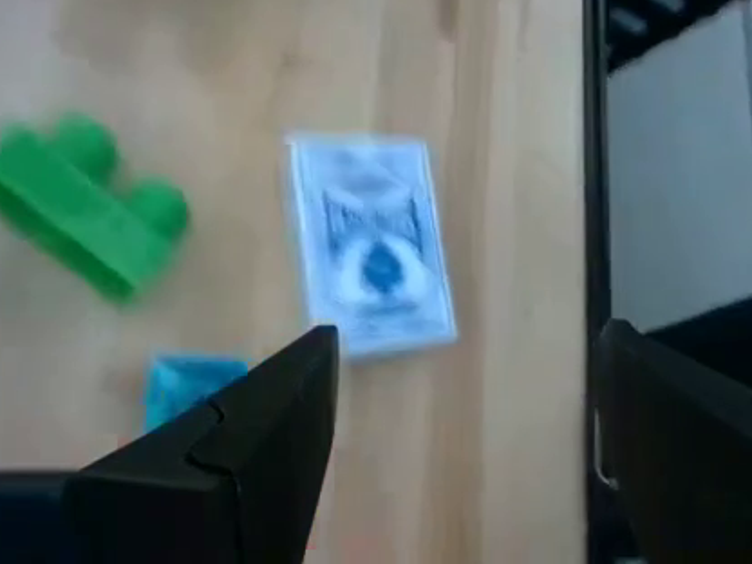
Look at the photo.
To drag the green block near (82, 201) across to the blue block near (190, 387), does it go up or down in the image?
[a] down [b] up
a
which way does the blue-backed card box near (369, 246) need to move to get to the blue block near (190, 387)? left or right?
[a] right [b] left
b
In this image, should the gripper shift left or right to widen the gap between itself and the green block near (82, 201)?
[a] left [b] right
b
If the robot picked up the blue-backed card box near (369, 246) and carried it over to the blue block near (190, 387), would it move up or down in the image?
[a] down [b] up
a
